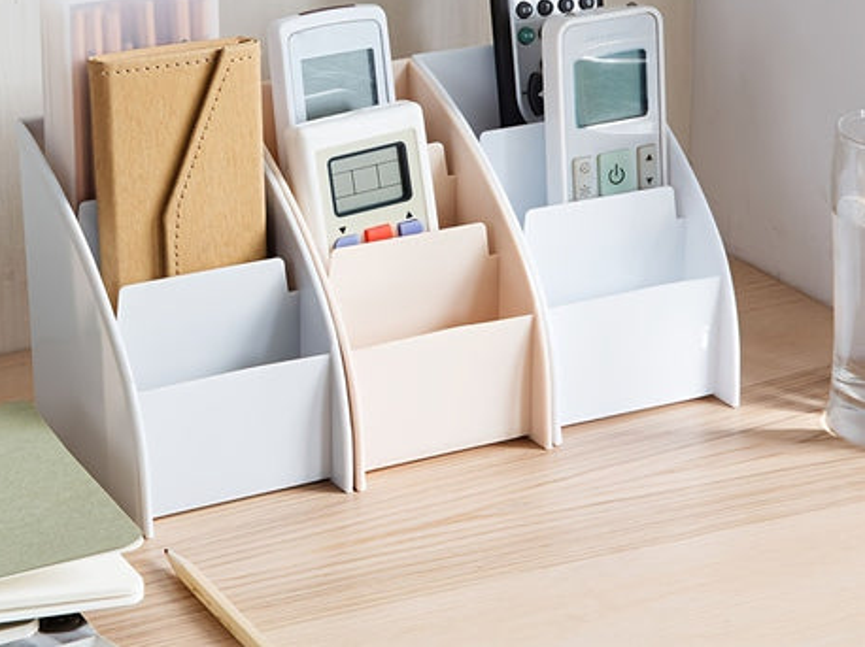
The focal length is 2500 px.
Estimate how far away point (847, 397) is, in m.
1.118
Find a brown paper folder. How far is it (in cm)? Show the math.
Location: (178, 159)
Edges: (165, 276), (187, 44)
Size in pixels = sqrt((187 - 165)**2 + (276 - 44)**2) = 233 px
Actual size ~ 10.0 cm
Distance from the camera = focal length * actual size / size in pixels = 2500 * 10.0 / 233 = 107.3 cm
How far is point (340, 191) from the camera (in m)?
1.114
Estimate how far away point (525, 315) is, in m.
1.106
